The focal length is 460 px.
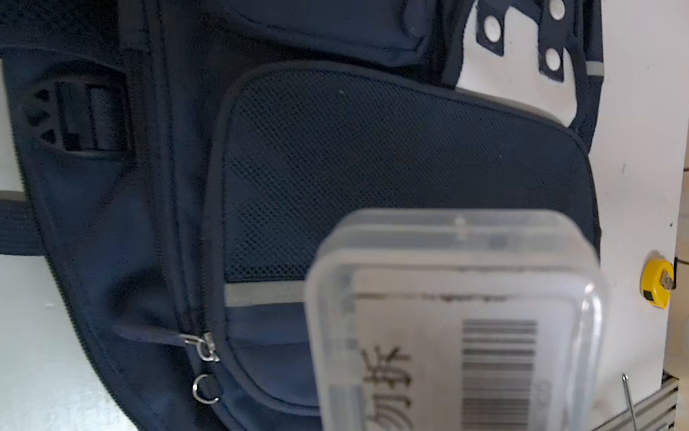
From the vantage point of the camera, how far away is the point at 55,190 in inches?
9.37

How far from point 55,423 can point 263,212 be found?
155 millimetres

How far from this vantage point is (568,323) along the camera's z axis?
0.177 feet

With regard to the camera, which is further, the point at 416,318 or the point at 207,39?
the point at 207,39

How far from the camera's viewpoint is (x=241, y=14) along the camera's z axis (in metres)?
0.235

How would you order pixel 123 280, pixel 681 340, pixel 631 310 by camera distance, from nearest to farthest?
pixel 123 280 < pixel 631 310 < pixel 681 340

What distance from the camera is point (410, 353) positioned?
61 mm

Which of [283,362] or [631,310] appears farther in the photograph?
[631,310]

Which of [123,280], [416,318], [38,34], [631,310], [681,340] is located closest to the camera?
[416,318]

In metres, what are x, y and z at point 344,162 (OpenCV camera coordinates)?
(0.003, -0.024, 0.235)

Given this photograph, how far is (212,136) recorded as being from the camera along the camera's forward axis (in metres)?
0.234

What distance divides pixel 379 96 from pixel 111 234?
14.0cm

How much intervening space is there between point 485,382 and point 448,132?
209 millimetres

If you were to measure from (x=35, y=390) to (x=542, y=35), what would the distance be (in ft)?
1.123

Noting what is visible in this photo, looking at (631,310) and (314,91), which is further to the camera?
(631,310)

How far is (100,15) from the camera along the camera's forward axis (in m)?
0.229

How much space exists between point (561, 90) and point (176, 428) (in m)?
0.300

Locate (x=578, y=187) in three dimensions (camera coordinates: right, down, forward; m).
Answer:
(0.164, -0.019, 0.295)

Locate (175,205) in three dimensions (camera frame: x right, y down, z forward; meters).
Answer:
(-0.073, -0.003, 0.239)

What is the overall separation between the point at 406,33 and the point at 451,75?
0.032 meters

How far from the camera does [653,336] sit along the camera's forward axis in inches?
22.40

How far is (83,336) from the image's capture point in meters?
0.249

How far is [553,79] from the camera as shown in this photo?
0.296m
